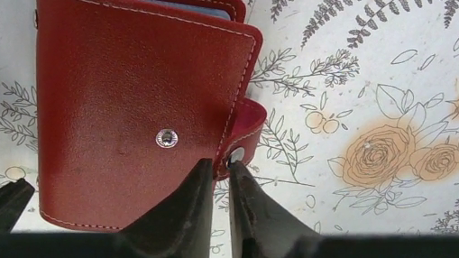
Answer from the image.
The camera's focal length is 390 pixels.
Given the gripper's current pointing direction, how far ahead of the fingertips is the wallet at (148, 47)? Report lengths in mm.

About 24 millimetres.

side-to-side offset of the wallet at (148, 47) from fingertips
Report lengths in mm.

Left 25 millimetres.

